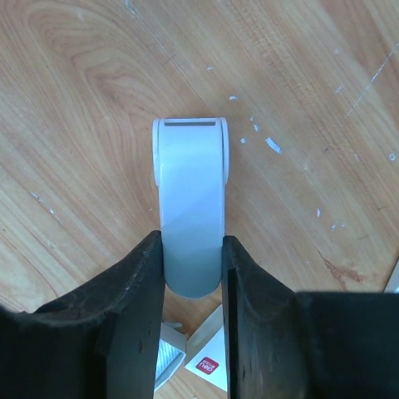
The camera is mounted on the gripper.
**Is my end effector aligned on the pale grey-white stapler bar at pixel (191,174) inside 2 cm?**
no

